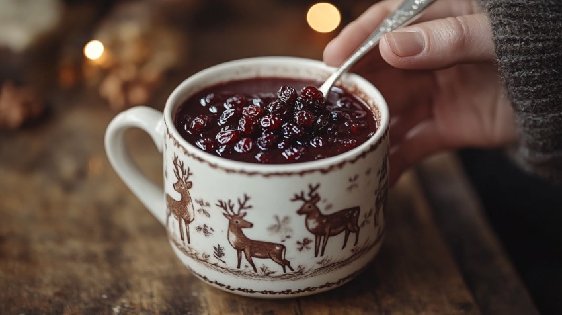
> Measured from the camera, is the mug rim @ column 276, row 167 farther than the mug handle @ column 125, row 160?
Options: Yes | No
No
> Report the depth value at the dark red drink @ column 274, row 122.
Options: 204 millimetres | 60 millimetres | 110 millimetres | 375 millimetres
375 millimetres
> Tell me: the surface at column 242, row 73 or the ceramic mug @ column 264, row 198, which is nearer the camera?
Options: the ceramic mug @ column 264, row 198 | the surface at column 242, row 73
the ceramic mug @ column 264, row 198
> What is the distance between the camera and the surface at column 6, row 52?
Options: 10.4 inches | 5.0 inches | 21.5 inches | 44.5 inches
21.5 inches
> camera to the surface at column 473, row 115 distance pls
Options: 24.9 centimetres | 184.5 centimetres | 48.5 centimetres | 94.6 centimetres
48.5 centimetres
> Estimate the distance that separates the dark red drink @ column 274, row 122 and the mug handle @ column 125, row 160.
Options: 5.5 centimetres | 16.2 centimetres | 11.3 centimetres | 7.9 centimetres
7.9 centimetres
